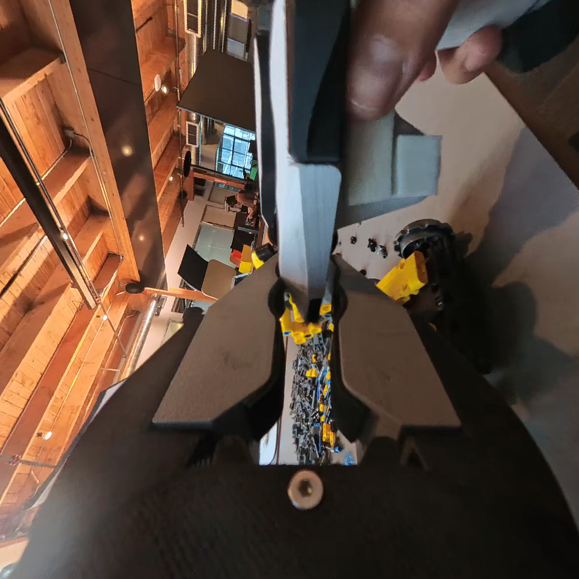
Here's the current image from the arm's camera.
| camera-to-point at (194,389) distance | 7.3 cm |
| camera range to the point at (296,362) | 55.5 cm |
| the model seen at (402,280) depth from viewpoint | 17.8 cm |
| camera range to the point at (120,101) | 389.8 cm |
